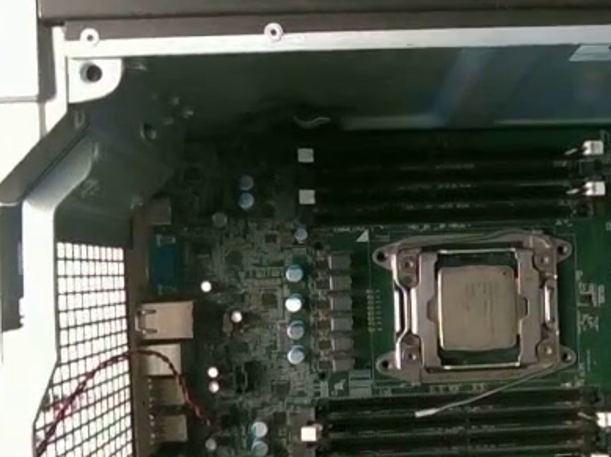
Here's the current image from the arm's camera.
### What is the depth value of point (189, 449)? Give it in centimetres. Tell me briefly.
Roughly 31.8 centimeters from the viewpoint.

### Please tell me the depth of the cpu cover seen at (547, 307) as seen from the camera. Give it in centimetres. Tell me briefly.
Maybe 30.3 centimeters.

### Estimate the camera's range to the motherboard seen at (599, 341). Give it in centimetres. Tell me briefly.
About 30.5 centimeters.

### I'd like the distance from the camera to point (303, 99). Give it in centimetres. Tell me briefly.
Depth: 27.2 centimeters.

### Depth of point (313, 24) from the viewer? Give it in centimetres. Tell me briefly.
17.5 centimeters from the camera.

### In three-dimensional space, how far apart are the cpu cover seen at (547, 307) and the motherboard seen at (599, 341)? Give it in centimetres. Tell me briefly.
Around 3.5 centimeters.

